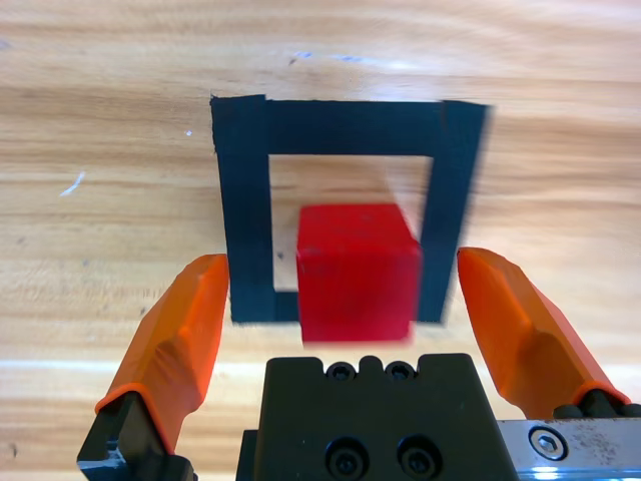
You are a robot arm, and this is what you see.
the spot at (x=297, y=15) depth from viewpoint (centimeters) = 13.0
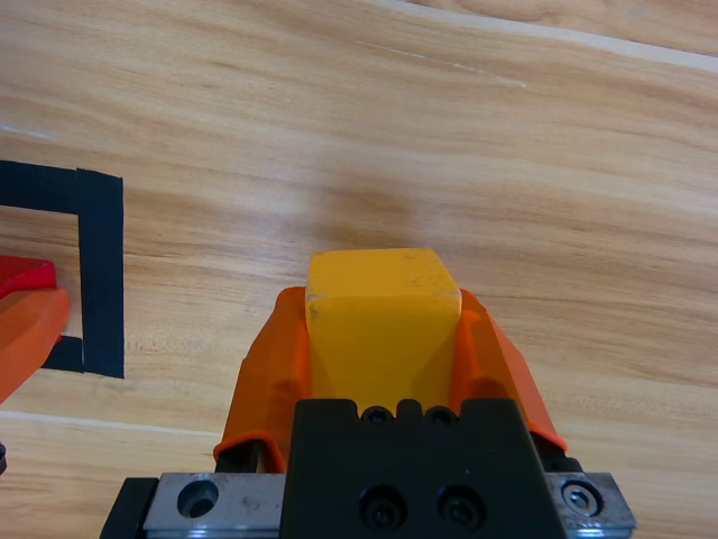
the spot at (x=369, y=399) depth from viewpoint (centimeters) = 12.9
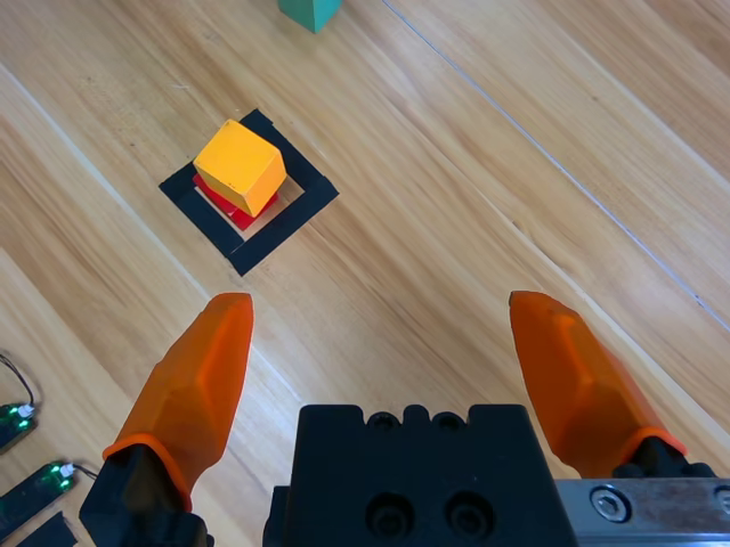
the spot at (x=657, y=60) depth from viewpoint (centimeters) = 40.1
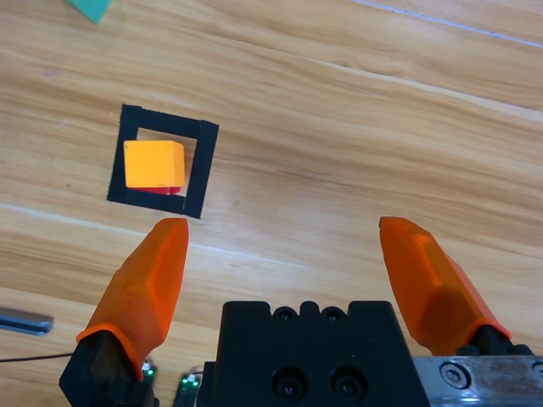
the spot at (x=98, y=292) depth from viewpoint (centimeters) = 36.5
